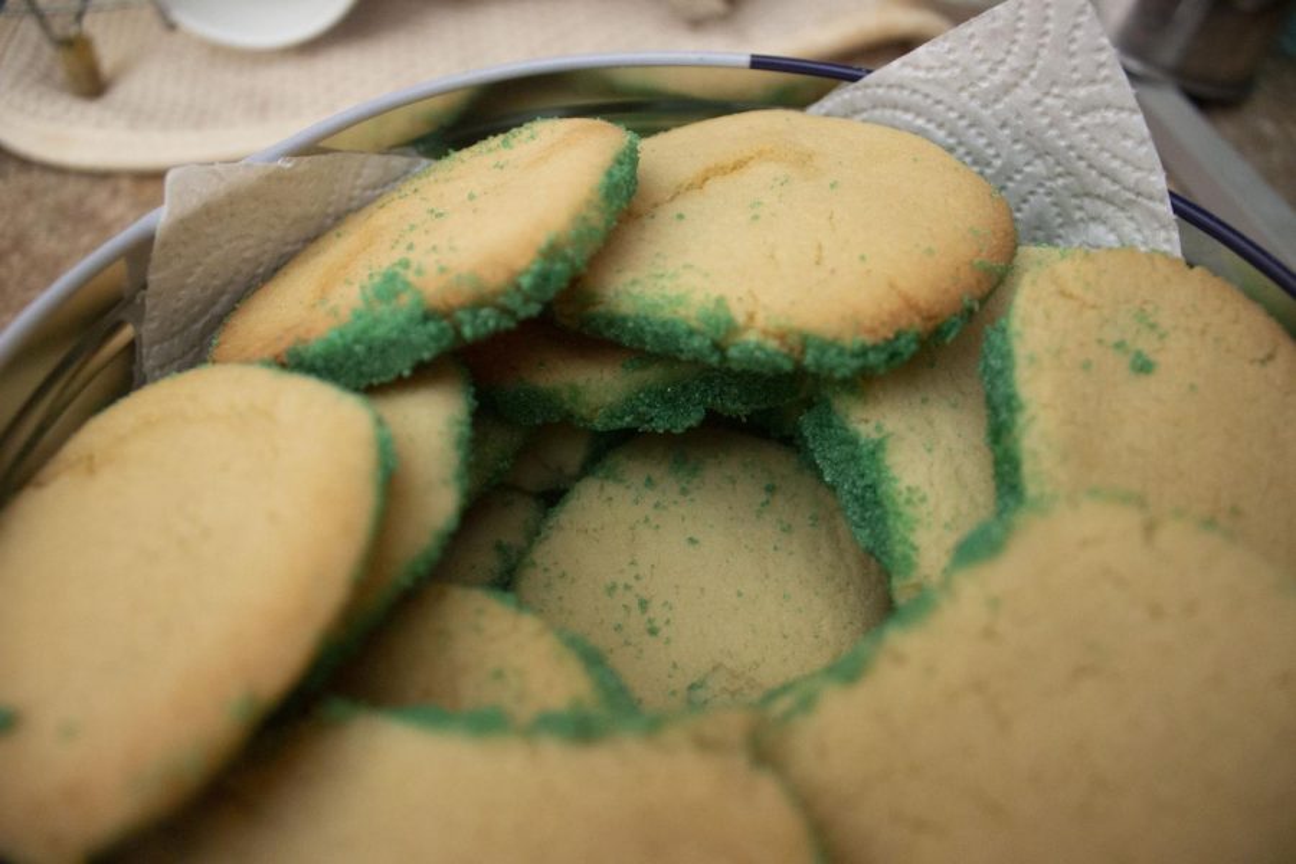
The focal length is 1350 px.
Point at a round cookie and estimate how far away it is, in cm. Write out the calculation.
Position in the image: (792, 245)
Edge pixels: (555, 301), (1013, 228)
Size in the image = √((1013 - 555)² + (301 - 228)²) = 464 px
True size ≈ 6.7 cm
Distance = focal length · true size / size in the image = 1350 · 6.7 / 464 = 19.5 cm
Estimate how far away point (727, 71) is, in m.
0.242
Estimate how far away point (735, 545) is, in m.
0.210
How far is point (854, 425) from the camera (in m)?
0.195
